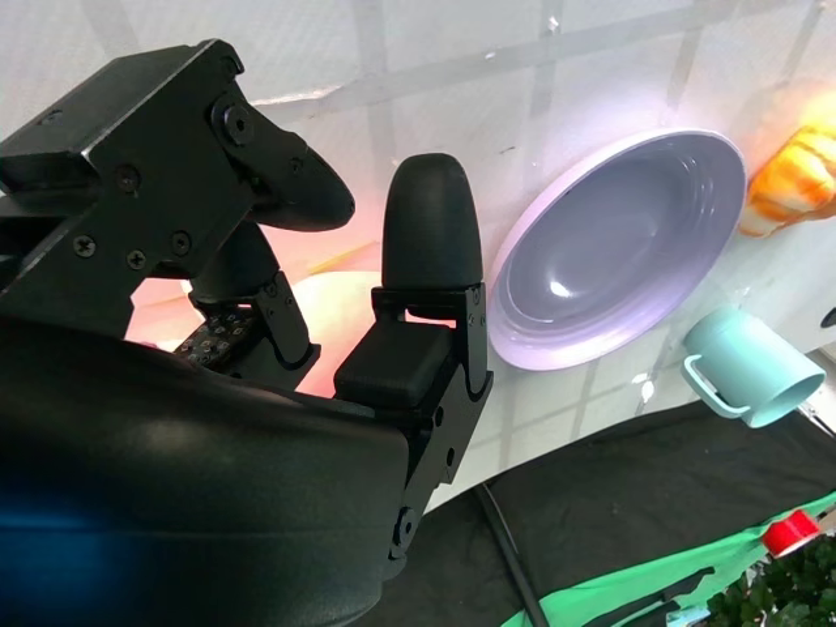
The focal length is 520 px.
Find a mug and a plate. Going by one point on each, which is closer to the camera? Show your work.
Mug: pixel (750, 366), depth ~ 44.5 cm
Plate: pixel (619, 247), depth ~ 36.6 cm
Compare the depths: 36.6 < 44.5
Answer: plate
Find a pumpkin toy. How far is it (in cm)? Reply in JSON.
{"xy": [789, 176], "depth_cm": 34.1}
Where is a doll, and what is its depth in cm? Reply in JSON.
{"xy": [325, 294], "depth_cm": 28.0}
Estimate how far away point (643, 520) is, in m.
0.81
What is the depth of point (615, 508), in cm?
82.4
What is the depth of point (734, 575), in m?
1.07
